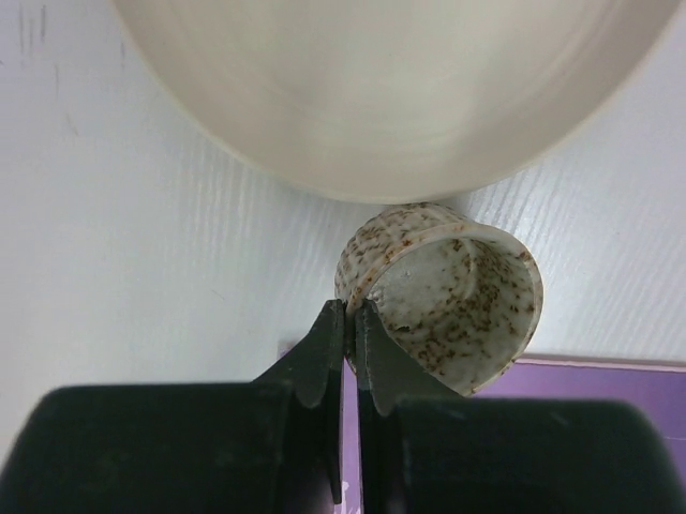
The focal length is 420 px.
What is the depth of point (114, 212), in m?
0.192
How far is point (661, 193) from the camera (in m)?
0.177
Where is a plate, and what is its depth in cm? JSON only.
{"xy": [362, 101], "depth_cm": 17.0}
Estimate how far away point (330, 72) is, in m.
0.166
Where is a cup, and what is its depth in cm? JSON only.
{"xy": [453, 284], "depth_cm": 17.7}
